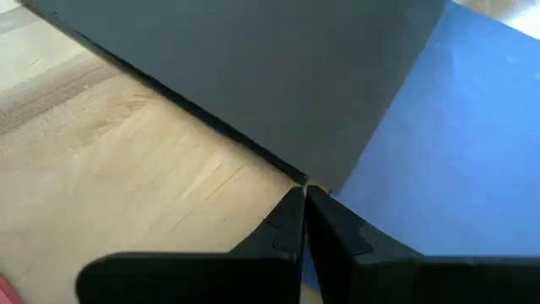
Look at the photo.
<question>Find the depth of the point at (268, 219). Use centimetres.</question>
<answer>7.7 centimetres.</answer>
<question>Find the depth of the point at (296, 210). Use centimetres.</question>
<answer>8.4 centimetres.</answer>
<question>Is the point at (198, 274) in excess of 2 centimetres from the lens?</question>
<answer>Yep.</answer>
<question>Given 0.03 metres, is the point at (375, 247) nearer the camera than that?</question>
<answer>Nope.</answer>
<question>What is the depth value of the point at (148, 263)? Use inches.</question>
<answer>1.4 inches.</answer>
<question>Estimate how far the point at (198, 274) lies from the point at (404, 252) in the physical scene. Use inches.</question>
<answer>1.9 inches.</answer>
